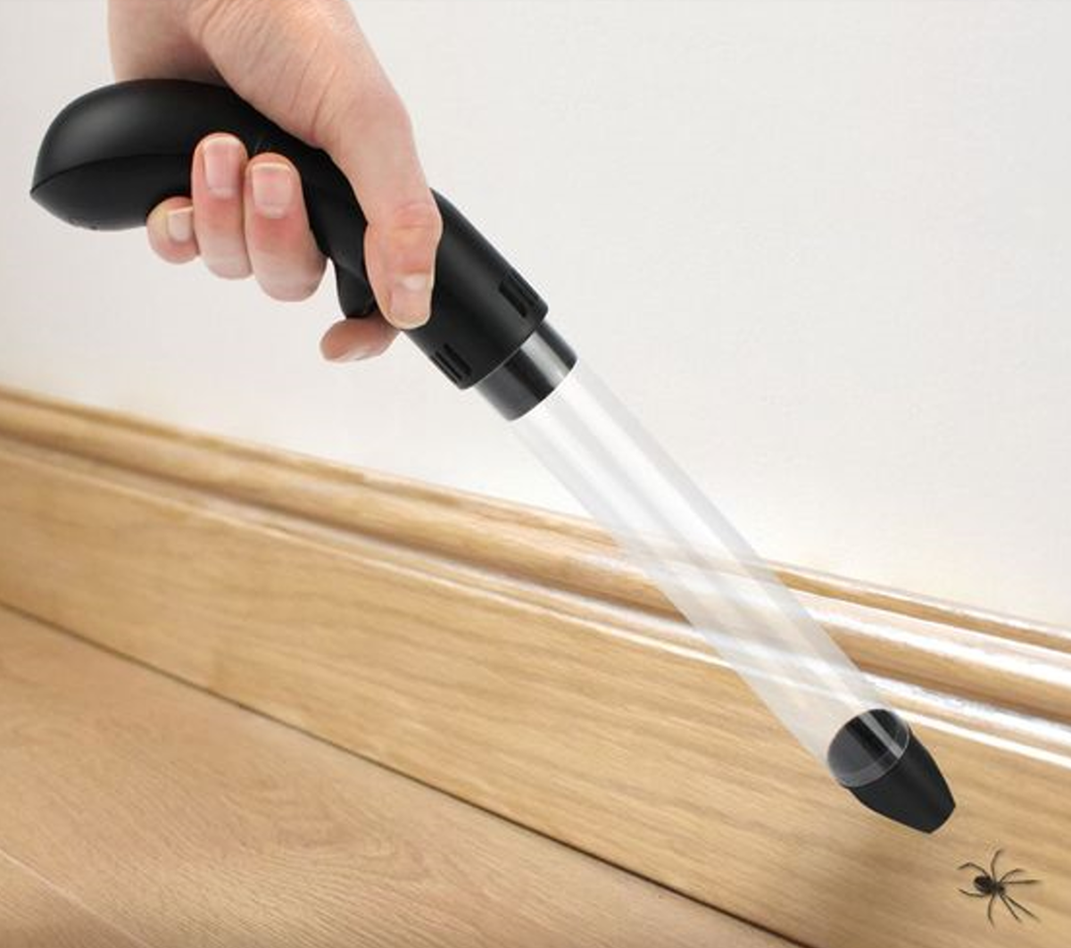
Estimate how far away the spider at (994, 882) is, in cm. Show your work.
Edge pixels: (959, 886), (1035, 886)
Real span ≈ 2.3 cm
Apparent span = 1035 - 959 = 76 px
Focal length ≈ 1440 px
Depth = focal length · real span / apparent span = 1440 · 2.3 / 76 = 43.6 cm
